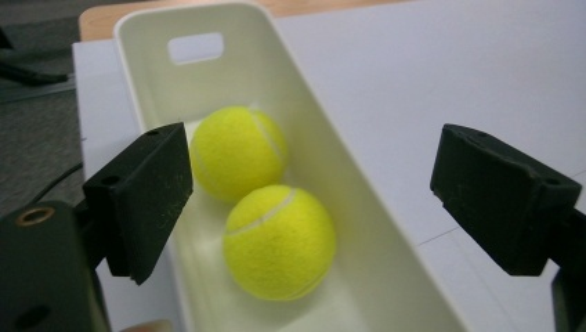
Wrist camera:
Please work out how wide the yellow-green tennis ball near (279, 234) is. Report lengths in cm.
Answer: Roughly 6.4 centimetres.
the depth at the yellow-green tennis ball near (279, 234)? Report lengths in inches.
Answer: Estimated at 6.2 inches.
